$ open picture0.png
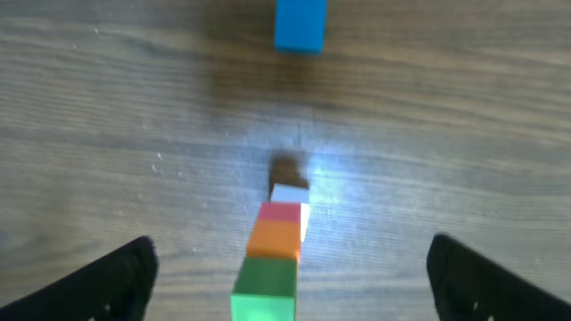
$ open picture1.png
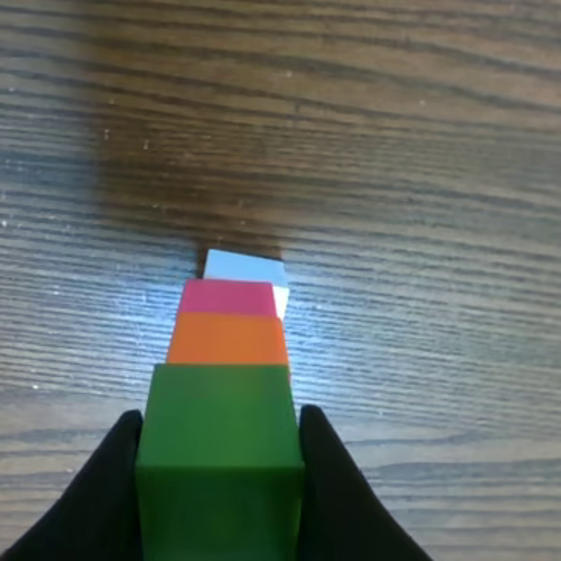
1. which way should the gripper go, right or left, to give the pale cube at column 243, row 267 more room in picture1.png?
Left.
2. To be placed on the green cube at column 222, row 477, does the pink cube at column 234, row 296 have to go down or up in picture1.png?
Down.
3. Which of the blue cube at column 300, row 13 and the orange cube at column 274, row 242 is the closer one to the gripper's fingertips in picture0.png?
The orange cube.
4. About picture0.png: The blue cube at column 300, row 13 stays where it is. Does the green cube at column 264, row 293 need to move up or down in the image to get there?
Up.
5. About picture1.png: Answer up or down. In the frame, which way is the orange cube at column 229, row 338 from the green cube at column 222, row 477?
Up.
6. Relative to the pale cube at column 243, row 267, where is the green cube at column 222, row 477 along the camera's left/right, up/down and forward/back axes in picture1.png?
Left 1.0 cm, then down 3.6 cm, then back 9.1 cm.
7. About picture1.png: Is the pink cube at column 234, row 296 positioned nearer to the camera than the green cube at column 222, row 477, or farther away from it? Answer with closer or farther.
Farther.
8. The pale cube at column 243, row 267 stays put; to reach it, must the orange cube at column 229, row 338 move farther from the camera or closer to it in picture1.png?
Farther.
